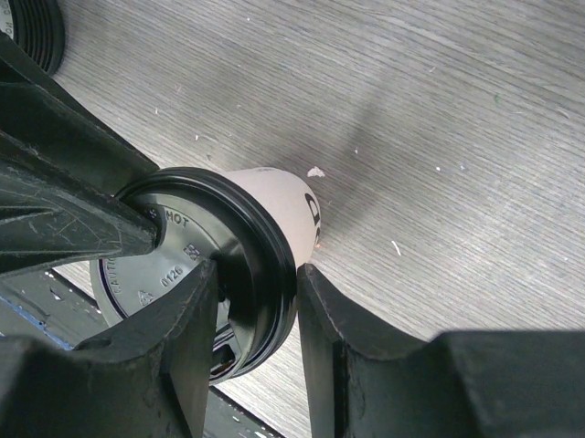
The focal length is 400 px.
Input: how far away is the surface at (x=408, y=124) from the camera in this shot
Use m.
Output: Somewhere near 0.219 meters.
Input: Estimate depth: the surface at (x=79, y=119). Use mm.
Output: I'd say 141 millimeters.
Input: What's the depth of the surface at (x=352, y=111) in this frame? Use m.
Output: Depth: 0.225 meters.
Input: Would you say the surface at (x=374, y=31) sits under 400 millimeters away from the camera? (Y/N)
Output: Y
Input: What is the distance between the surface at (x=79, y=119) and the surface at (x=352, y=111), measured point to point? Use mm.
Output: My estimate is 142 millimeters.
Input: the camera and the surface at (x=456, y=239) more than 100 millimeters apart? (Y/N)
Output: Y
